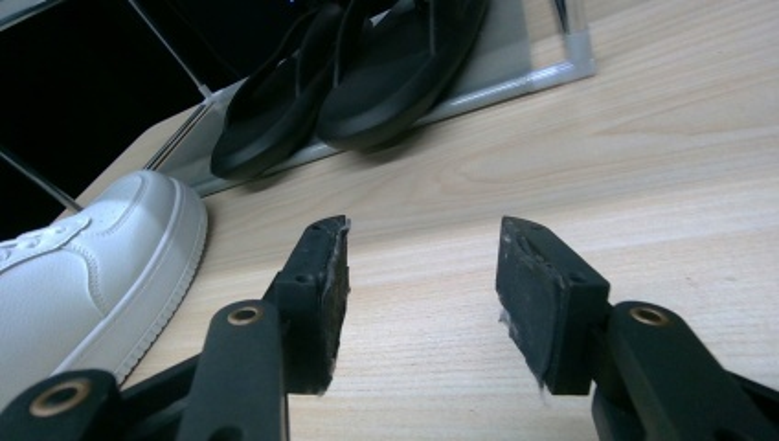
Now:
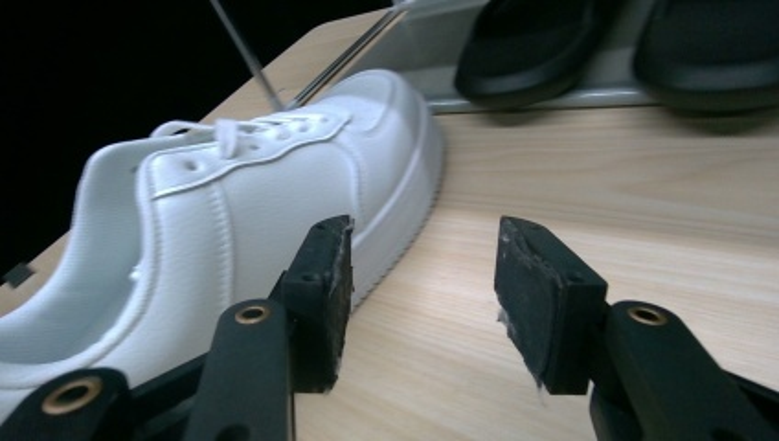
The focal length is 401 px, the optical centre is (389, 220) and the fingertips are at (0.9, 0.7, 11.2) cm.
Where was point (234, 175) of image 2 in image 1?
out of view
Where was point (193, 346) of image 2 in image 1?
out of view
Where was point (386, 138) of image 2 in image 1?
[126, 232]
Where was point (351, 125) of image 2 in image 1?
[89, 229]
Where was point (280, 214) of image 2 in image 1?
out of view
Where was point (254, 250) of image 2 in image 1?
out of view
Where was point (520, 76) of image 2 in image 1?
[246, 150]
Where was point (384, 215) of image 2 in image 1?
[129, 299]
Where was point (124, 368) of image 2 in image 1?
out of view
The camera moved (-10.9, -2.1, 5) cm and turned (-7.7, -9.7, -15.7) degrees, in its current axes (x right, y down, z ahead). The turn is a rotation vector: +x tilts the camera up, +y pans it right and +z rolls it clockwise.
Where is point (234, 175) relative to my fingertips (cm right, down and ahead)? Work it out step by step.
In image 1: out of view, so can't triangulate
Estimated depth ≈ 15.3 cm
Right of the camera = (x - centre x) · depth / focal length = (234 - 389) · 15.3 / 401 = -5.9 cm
Down from the camera = (y - centre y) · depth / focal length = (175 - 220) · 15.3 / 401 = -1.7 cm
From the fingertips = (right, down, depth) - fingertips = (-5.9, -1.7, 15.3) - (0.9, 0.7, 11.2) = (-6.8, -2.4, 4.1) cm
If I closed now, would that point be between the fingertips? no
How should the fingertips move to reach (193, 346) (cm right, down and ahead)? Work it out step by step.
In image 1: out of view, so can't triangulate
Estimated depth ≈ 13.7 cm
Right of the camera = (x - centre x) · depth / focal length = (193 - 389) · 13.7 / 401 = -6.7 cm
Down from the camera = (y - centre y) · depth / focal length = (346 - 220) · 13.7 / 401 = 4.3 cm
From the fingertips = (right, down, depth) - fingertips = (-6.7, 4.3, 13.7) - (0.9, 0.7, 11.2) = (-7.6, 3.6, 2.5) cm
If I closed now, would that point be between the fingertips? no
